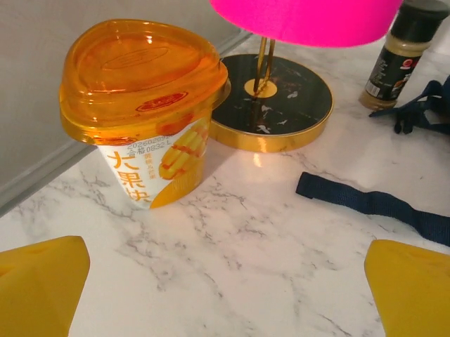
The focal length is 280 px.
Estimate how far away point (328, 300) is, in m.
0.177
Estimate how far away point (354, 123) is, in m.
0.296
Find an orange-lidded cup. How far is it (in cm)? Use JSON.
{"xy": [144, 105], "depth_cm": 14.3}
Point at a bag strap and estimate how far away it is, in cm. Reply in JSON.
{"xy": [373, 203], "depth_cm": 22.0}
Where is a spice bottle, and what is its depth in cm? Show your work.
Position in the image: (397, 53)
Edge pixels: (384, 42), (418, 62)
Span in pixels = sqrt((418 - 384)**2 + (62 - 42)**2) = 39 px
Physical span ~ 3.7 cm
Depth = focal length * physical span / span in pixels = 280 * 3.7 / 39 = 26.6 cm
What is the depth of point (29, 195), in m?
0.221
